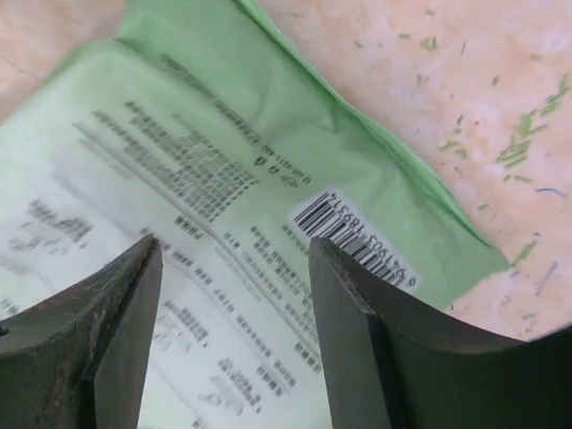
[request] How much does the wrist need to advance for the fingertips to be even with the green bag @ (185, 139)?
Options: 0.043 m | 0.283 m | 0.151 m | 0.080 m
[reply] 0.080 m
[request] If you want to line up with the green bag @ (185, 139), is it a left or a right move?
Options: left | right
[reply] left
